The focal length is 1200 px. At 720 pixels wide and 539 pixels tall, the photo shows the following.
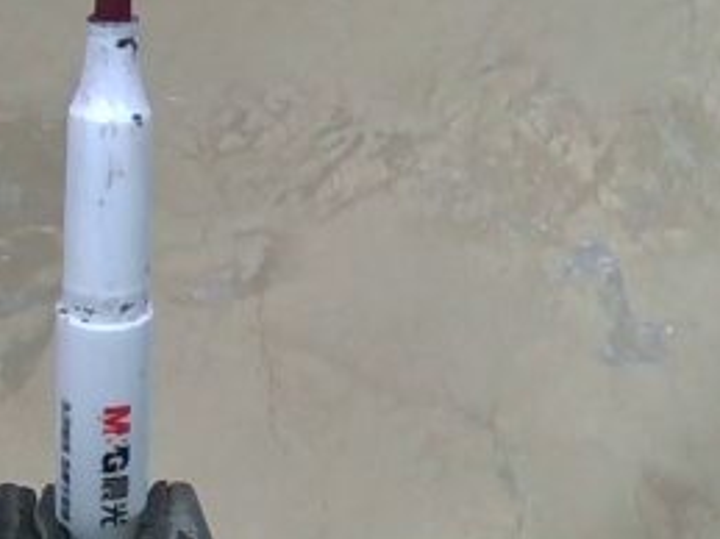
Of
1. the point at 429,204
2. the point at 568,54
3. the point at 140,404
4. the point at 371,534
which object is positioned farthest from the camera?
the point at 568,54

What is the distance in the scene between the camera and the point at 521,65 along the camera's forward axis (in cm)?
54.3

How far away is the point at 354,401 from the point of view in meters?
0.459

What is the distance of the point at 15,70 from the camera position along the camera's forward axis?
46.6cm

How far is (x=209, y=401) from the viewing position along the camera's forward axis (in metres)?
0.441

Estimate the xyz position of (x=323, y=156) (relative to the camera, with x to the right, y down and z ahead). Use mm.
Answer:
(-17, -46, 495)

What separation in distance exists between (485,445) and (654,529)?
7.3 cm

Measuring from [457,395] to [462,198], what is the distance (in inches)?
3.37

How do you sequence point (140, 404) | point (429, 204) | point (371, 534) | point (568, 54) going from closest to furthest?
point (140, 404), point (371, 534), point (429, 204), point (568, 54)

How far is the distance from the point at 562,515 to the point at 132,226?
1.253 feet

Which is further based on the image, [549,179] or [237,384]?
[549,179]

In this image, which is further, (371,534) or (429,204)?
(429,204)

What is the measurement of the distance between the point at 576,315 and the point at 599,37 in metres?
0.137

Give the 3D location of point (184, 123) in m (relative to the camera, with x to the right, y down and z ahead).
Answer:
(-0.072, -0.059, 0.480)

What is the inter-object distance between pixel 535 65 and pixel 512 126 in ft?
0.113

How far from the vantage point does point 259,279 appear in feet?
1.526

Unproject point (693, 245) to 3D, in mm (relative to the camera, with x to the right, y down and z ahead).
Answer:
(138, -9, 536)

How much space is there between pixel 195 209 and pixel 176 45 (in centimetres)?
7.4

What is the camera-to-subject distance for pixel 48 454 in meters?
0.414

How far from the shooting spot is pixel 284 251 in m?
0.474

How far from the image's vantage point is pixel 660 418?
0.499 meters

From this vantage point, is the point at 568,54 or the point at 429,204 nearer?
the point at 429,204

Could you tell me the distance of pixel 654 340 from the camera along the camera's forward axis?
51.1 cm
